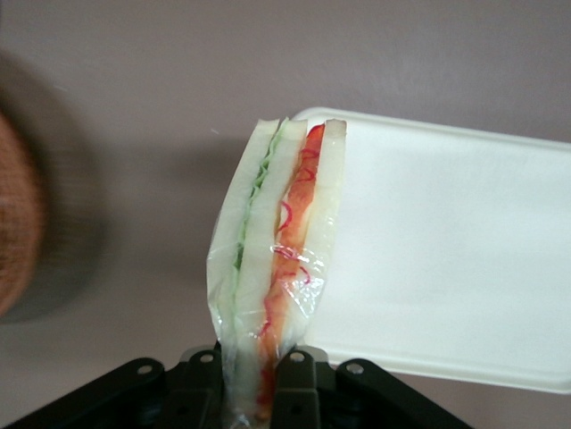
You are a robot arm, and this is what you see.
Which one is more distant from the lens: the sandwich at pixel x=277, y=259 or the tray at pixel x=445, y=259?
The tray
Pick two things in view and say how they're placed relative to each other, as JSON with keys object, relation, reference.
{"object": "white tray", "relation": "on", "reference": "grey surface"}
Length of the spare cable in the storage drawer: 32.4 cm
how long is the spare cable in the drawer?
32.4 cm
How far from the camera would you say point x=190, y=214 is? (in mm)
353mm
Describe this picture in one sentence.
A black gripper holds a wrapped toy-like or real sandwich beside a white rectangular tray on a grey surface, with part of a round reddish-brown woven item at the left edge.
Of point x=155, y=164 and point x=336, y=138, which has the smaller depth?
Point x=336, y=138
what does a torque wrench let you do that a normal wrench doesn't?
It lets you tighten a fastener to a set torque.
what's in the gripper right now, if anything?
a plastic-wrapped sandwich
